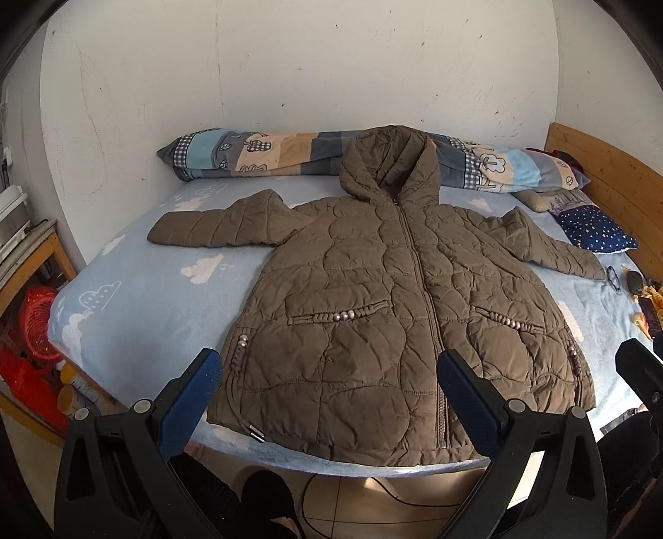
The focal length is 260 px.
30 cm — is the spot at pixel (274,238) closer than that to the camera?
no
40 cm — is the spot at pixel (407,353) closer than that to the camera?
yes
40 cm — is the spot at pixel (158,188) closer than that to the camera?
no
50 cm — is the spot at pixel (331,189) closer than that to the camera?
no
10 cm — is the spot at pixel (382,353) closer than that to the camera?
no
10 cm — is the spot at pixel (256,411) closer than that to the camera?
no
